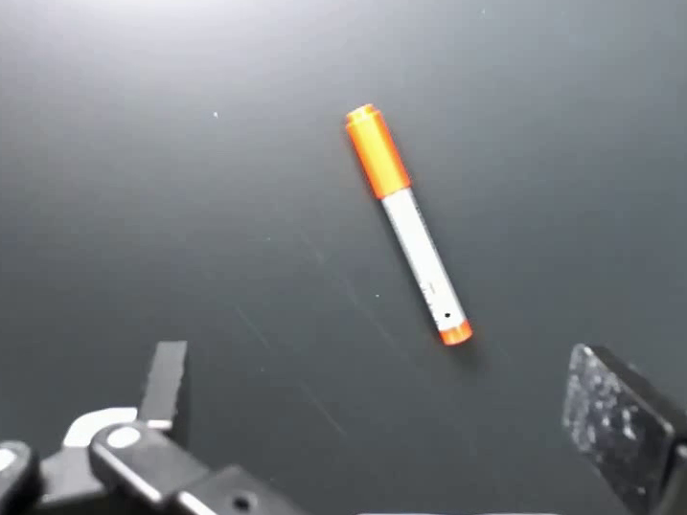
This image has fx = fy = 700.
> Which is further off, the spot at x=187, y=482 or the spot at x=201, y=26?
spot at x=201, y=26
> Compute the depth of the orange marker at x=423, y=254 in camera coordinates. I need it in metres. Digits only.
0.391
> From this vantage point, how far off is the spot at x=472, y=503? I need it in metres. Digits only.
0.430
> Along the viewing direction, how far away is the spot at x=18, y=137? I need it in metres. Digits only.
0.406
